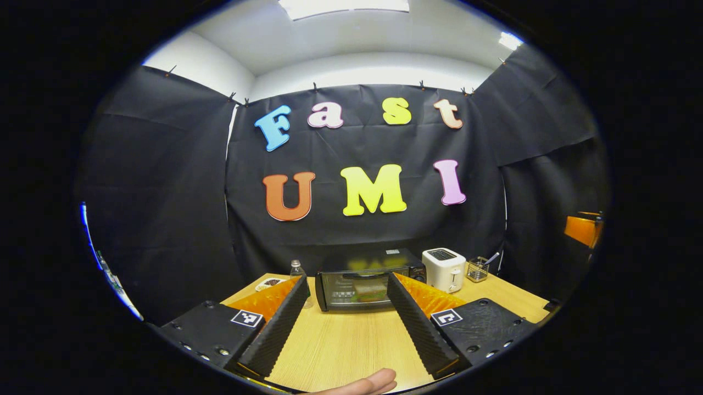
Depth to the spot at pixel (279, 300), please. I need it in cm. 9.3
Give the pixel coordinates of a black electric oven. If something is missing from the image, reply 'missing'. (362, 282)
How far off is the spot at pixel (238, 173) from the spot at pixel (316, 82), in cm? 92.9
